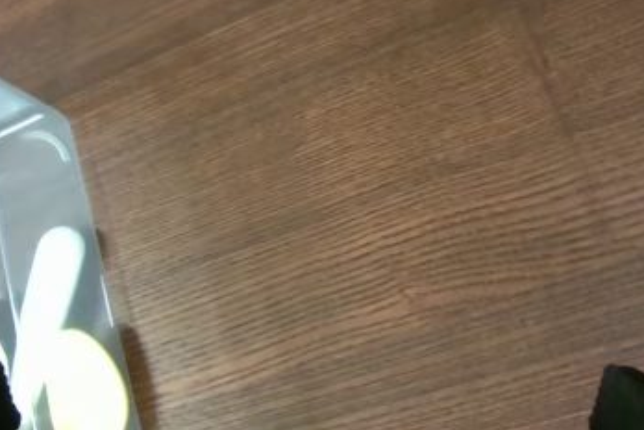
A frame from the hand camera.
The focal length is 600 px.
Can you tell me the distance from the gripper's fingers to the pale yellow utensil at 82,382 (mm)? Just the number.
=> 172
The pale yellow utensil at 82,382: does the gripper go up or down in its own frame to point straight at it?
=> down
